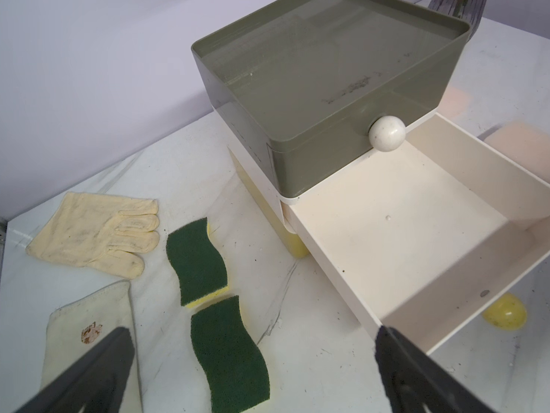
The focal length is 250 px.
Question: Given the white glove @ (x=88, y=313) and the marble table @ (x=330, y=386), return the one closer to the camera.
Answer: marble table

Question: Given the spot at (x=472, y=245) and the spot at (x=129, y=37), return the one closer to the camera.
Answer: spot at (x=472, y=245)

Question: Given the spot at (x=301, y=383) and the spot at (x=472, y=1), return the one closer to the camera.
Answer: spot at (x=301, y=383)

